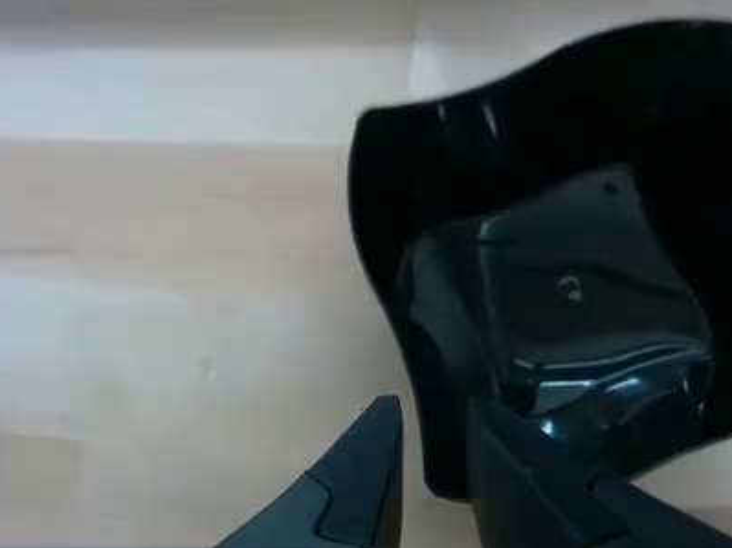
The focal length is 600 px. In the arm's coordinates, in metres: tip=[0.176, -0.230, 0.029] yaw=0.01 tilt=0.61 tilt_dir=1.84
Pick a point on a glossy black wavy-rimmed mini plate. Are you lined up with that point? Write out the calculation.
Glossy black wavy-rimmed mini plate: pixel (621, 339)
Spot straight below the gripper: (454, 431)
Error right in the image: about 0.037 m
Error up in the image: about 0.021 m
Image right, in the arm's axes = (cos(yaw), sin(yaw)) = (cos(0.01), sin(0.01)) = (1.000, 0.010)
Image up, in the arm's axes = (-sin(yaw), cos(yaw)) = (-0.010, 1.000)
Move = error right * image right + error up * image up = 0.037 * (1.000, 0.010) + 0.021 * (-0.010, 1.000) = (0.037, 0.021) m
Goal = tip + move = (0.176, -0.230) + (0.037, 0.021) = (0.213, -0.209) m
Distance to move = sqrt(0.037^2 + 0.021^2) = 0.043 m
Lined up (within 0.02 m)? 0.043 >= 0.02, so no
